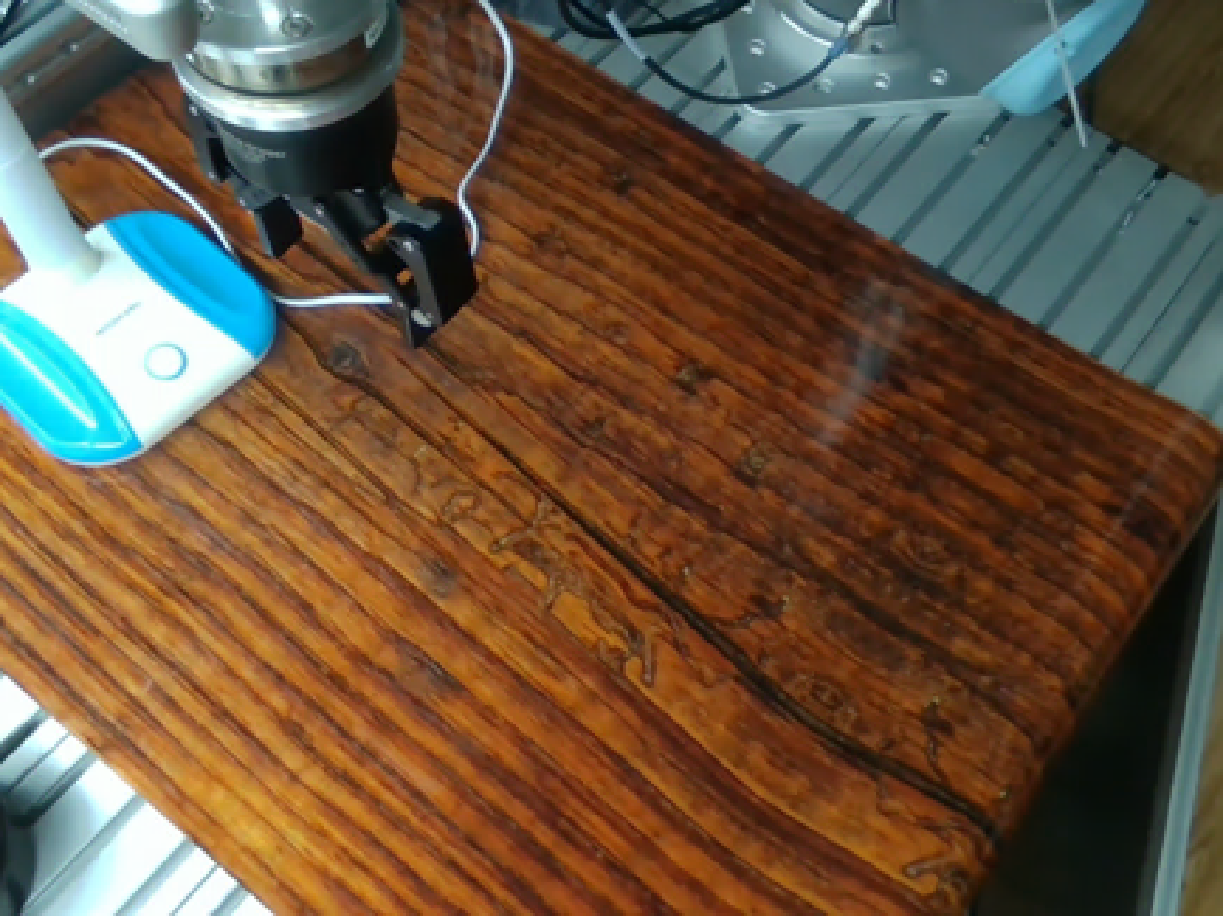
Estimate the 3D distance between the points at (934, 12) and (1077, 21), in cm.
10.0
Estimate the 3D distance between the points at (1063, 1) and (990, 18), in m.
0.047
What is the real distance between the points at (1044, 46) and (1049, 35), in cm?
0.8
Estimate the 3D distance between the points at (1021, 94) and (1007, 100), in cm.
1.5
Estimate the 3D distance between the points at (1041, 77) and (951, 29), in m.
0.073
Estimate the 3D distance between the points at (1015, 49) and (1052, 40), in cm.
2.5
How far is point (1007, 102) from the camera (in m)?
0.897
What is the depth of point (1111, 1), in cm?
84.0
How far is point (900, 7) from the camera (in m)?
0.923
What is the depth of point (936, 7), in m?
0.896
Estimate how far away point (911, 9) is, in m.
0.915
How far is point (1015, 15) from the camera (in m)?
0.846
